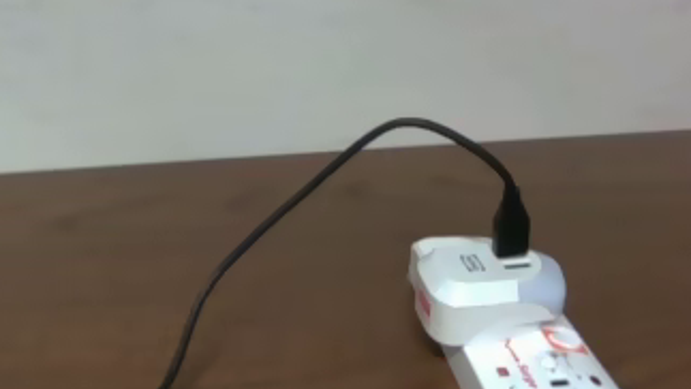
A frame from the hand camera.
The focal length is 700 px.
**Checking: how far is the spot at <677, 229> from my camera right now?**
The spot at <677, 229> has a depth from the camera of 19.8 in.

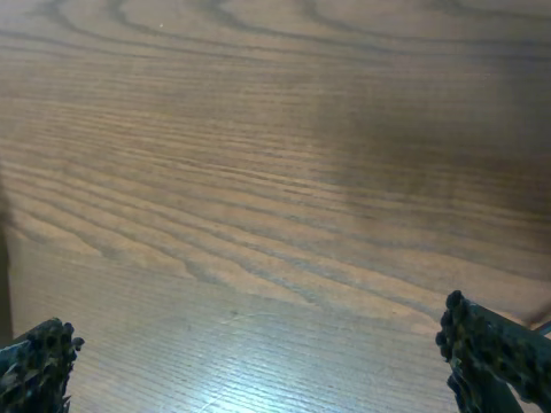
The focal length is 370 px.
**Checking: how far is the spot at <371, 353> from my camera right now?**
The spot at <371, 353> has a depth from the camera of 9.9 in.

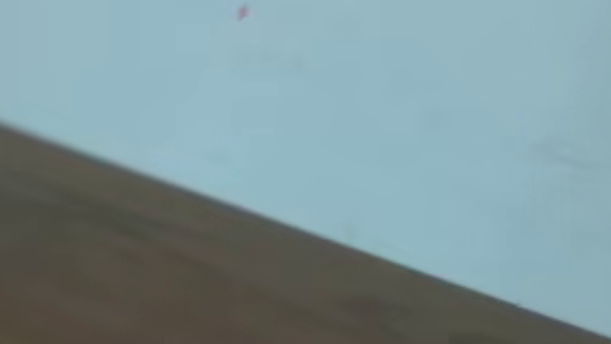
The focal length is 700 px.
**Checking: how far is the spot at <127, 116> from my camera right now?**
The spot at <127, 116> has a depth from the camera of 25.6 in.

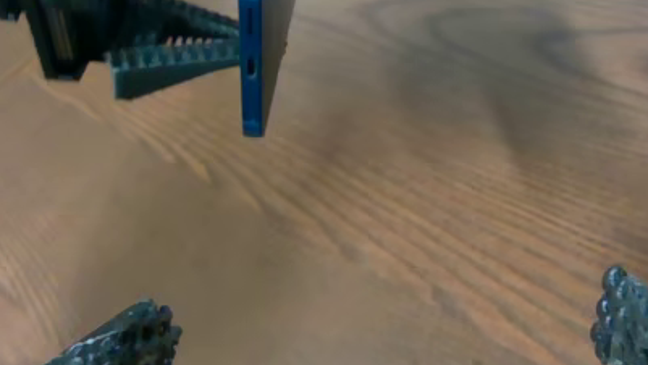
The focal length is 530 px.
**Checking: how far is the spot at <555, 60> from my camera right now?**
The spot at <555, 60> has a depth from the camera of 16.4 in.

